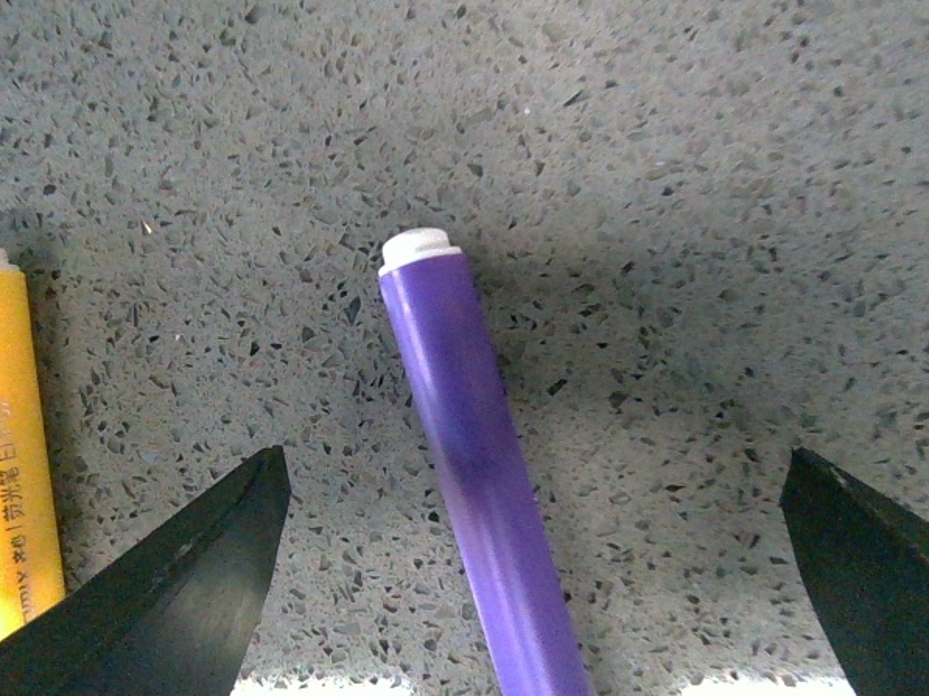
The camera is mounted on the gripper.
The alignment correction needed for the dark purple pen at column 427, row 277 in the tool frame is 0.6 in left and 1.1 in up.
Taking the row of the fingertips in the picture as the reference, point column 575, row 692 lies below it.
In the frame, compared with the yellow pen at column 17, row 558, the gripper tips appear higher.
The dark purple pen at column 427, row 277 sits 4.0 in from the camera.
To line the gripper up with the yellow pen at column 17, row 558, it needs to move 3.6 in left.
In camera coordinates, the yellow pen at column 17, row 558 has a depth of 4.4 in.
